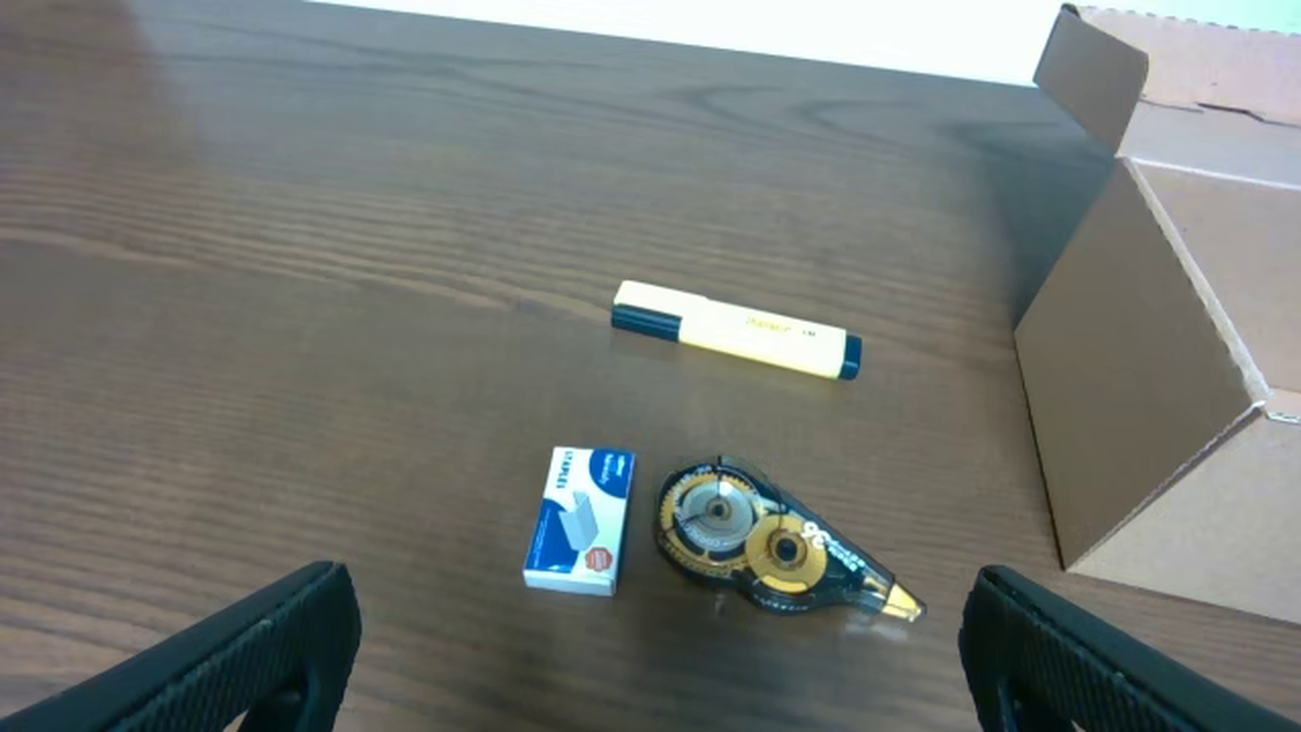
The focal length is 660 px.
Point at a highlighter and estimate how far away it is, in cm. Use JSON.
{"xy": [665, 314], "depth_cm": 30.8}
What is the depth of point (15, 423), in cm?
25.9
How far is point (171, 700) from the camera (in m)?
0.061
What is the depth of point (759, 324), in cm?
30.7
